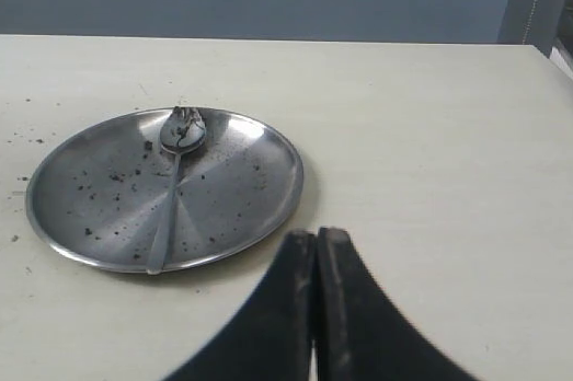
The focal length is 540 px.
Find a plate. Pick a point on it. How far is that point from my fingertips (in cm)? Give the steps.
Where the fingertips would meet: at (317, 268), depth ≈ 12.0 cm
Plate: at (102, 201), depth ≈ 40.6 cm
Ahead = object depth - fingertip depth = 40.6 - 12.0 = 28.6 cm
Right of the fingertips ≈ -16.2 cm
Down from the fingertips ≈ 2.6 cm
Straight-line distance = √(ahead² + right² + down²) = √(28.6² + (-16.2)² + 2.6²) = 33.0 cm
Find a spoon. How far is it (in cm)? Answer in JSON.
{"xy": [173, 175], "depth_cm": 43.1}
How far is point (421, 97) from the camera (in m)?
0.582
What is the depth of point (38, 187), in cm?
39.8
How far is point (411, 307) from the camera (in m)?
0.351
